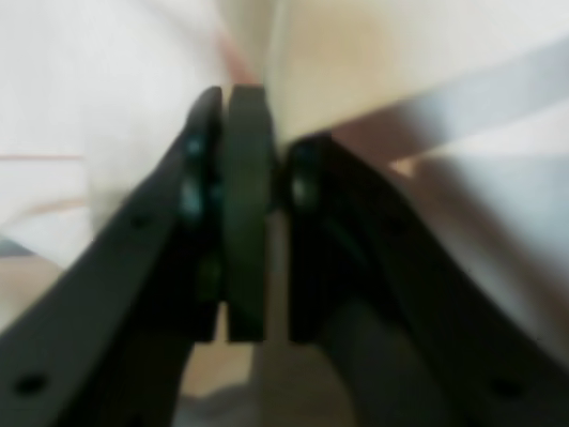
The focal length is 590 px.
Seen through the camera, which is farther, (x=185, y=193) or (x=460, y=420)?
(x=185, y=193)

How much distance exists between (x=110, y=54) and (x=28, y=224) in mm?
54

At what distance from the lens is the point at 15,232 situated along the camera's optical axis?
0.537 feet

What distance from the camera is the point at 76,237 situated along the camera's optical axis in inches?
6.30

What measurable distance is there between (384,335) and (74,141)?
0.364ft

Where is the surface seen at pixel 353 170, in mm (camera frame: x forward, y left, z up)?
(97, -11, 7)

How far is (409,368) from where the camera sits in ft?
0.23

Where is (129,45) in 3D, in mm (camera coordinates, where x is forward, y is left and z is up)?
(145, 39, 42)

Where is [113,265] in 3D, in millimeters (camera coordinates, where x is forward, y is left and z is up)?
(75, 22, -7)

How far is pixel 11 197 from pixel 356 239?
117mm

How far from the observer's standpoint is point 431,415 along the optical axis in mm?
64

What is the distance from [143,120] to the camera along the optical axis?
149 millimetres

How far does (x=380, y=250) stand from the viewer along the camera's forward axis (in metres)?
0.08

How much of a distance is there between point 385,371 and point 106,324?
3.5 centimetres

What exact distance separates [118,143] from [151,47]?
27mm

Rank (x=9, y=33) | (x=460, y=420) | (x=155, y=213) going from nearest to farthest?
(x=460, y=420)
(x=155, y=213)
(x=9, y=33)

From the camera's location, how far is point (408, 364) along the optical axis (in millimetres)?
68

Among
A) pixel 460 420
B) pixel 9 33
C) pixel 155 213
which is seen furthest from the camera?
pixel 9 33

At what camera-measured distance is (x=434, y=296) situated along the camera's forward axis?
0.234 ft

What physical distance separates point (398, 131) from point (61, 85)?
0.09m

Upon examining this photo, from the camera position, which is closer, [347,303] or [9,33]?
[347,303]

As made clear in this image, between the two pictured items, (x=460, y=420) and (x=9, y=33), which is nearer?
(x=460, y=420)

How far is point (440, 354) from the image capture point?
63mm
